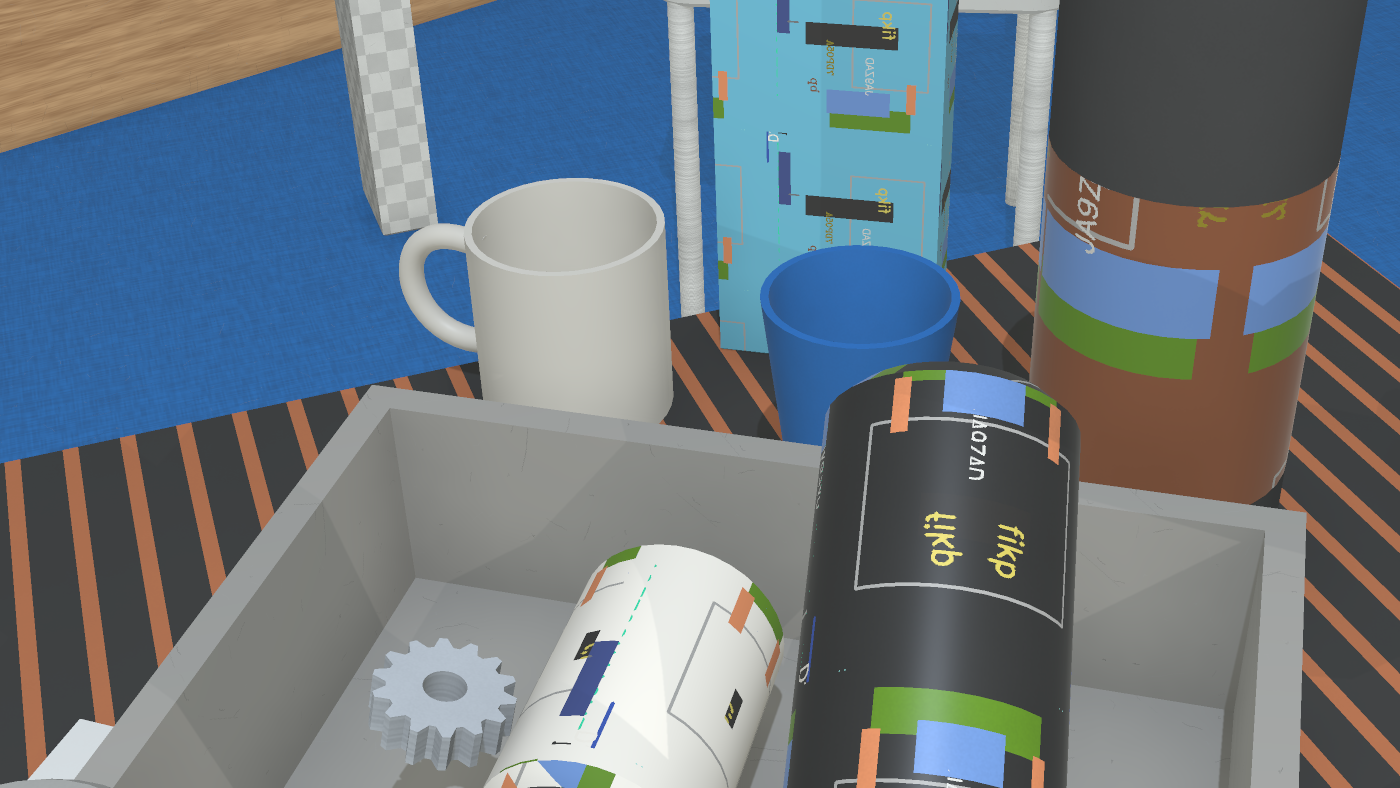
point [1126, 526] camera range = 56.0 cm.
the mug at [559, 316] depth estimate = 68.6 cm.
distance from the mug at [559, 316] to the gear at [441, 703] = 20.9 cm.
the gear at [441, 703] distance to camera = 51.0 cm.
distance between point [1262, 205] and point [185, 262] = 206.4 cm.
distance point [804, 658] to point [1024, 674] = 5.5 cm.
